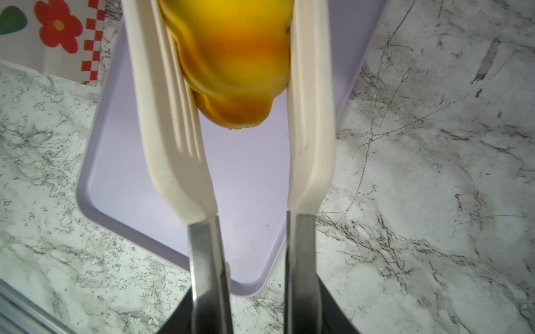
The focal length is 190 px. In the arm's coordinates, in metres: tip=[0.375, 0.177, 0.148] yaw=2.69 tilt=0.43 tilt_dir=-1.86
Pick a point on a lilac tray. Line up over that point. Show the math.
Lilac tray: at (248, 156)
Going straight down, the gripper lands at: (270, 202)
Gap right in the image ~ -0.027 m
Gap up in the image ~ 0.054 m
Image right, in the arm's axes = (cos(yaw), sin(yaw)) = (cos(2.69), sin(2.69)) = (-0.900, 0.436)
Image up, in the arm's axes = (-sin(yaw), cos(yaw)) = (-0.436, -0.900)
Move = gap right * image right + gap up * image up = -0.027 * (-0.900, 0.436) + 0.054 * (-0.436, -0.900) = (0.001, -0.060) m
Goal = tip + move = (0.375, 0.177) + (0.001, -0.060) = (0.376, 0.117) m
Distance to move = sqrt(0.001**2 + (-0.060)**2) = 0.060 m
Lined up to begin with (within 0.02 m)? 0.060 >= 0.02, so no
